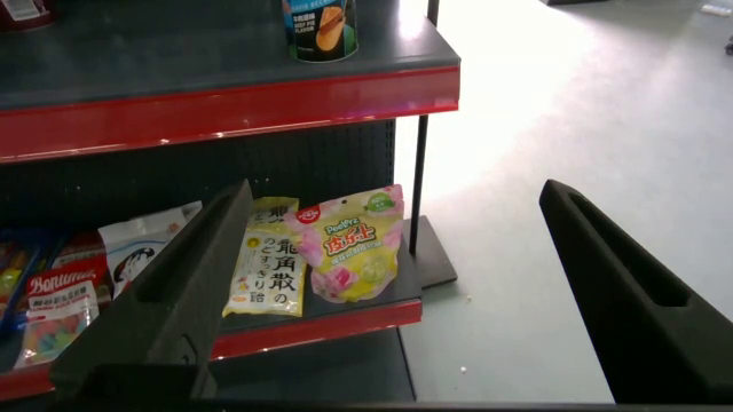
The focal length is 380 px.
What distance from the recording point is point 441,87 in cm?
33.9

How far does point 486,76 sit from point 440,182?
0.95m

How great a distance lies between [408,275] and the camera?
2.237 feet

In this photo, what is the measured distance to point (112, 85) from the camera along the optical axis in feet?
1.02

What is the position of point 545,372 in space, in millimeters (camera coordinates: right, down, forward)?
(493, 465, 1044)

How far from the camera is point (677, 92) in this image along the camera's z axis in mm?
2044

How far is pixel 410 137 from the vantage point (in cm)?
186.4

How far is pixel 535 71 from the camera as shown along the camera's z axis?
2.20 meters

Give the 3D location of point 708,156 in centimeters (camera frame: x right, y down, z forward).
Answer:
(151.2, -21.8, 167.9)

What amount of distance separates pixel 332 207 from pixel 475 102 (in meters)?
1.68

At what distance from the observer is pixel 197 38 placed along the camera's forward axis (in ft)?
1.28

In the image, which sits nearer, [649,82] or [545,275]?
[545,275]

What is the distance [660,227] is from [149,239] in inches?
65.23

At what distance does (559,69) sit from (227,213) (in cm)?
254.8

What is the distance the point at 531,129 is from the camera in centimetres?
183.0

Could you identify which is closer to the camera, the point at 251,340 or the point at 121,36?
the point at 121,36

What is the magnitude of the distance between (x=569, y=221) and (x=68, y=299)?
2.490ft

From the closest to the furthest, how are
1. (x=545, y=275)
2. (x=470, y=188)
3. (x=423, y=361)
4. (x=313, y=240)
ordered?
(x=313, y=240), (x=423, y=361), (x=545, y=275), (x=470, y=188)

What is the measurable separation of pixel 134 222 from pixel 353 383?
0.62 meters

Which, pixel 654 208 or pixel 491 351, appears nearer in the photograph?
pixel 491 351

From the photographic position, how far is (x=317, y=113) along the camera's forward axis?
1.078 ft

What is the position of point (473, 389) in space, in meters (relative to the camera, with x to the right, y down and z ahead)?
(0.285, 0.499, 1.015)

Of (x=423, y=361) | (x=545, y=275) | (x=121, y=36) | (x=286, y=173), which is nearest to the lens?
(x=121, y=36)
